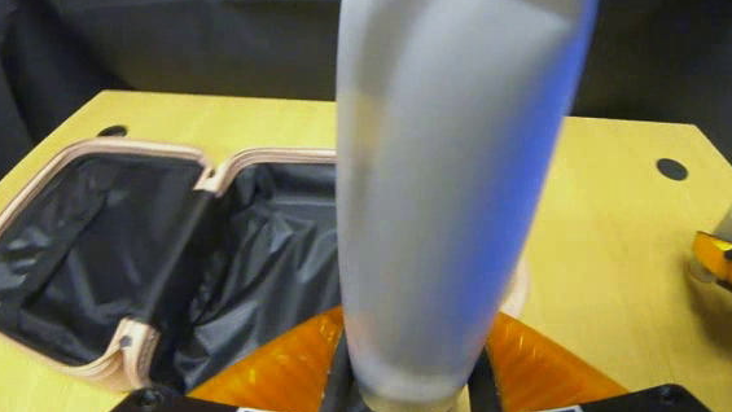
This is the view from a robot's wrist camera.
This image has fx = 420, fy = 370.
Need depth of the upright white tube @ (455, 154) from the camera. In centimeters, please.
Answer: It's roughly 6.0 centimeters from the lens.
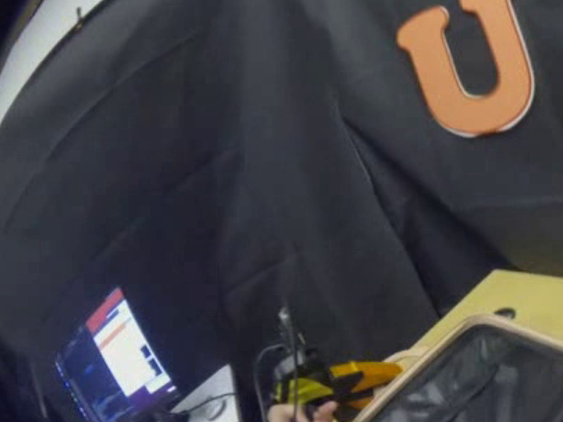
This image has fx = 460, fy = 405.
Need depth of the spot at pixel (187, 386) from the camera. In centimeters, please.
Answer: It's roughly 122.1 centimeters from the lens.
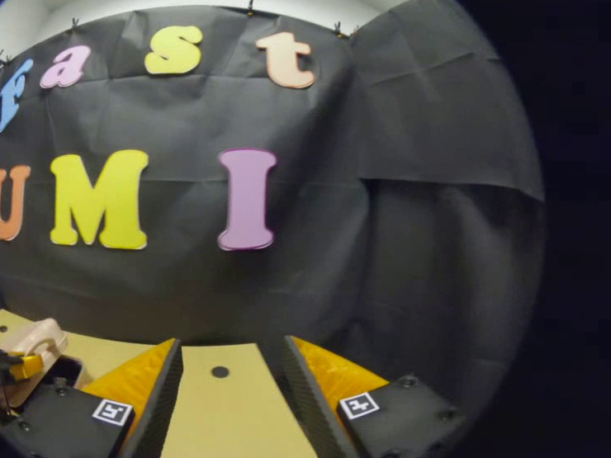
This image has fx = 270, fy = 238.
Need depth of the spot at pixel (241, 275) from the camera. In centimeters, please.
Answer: It's roughly 79.1 centimeters from the lens.
